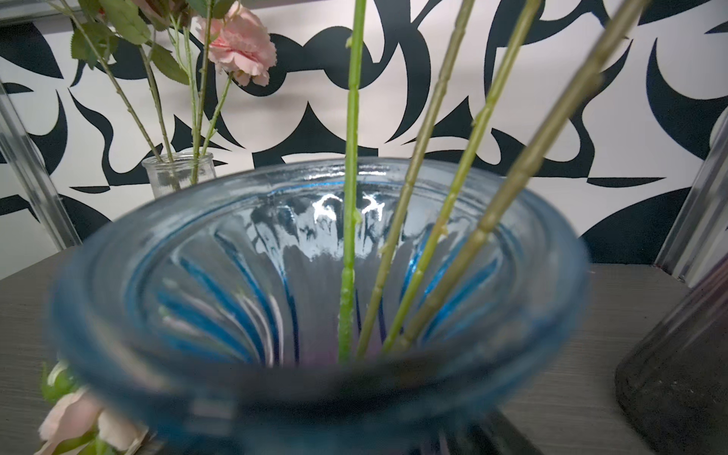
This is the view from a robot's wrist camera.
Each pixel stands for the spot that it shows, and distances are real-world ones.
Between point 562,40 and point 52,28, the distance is 0.797 metres.
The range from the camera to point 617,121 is 0.373 metres.
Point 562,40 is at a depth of 0.347 metres.
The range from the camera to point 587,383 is 0.246 metres.
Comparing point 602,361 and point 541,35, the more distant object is point 541,35.
